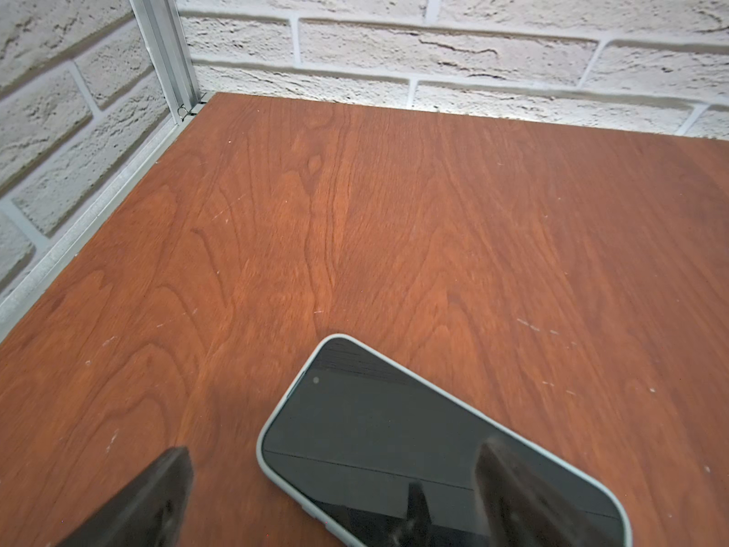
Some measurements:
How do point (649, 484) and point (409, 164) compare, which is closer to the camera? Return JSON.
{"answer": "point (649, 484)"}
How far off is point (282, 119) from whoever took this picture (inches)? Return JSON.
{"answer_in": 13.1}
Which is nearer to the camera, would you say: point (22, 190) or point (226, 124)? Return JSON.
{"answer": "point (22, 190)"}
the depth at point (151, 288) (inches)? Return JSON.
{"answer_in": 7.5}
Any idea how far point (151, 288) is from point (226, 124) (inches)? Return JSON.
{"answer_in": 8.2}
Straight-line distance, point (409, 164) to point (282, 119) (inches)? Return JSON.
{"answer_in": 5.9}
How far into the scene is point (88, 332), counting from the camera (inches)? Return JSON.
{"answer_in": 6.7}
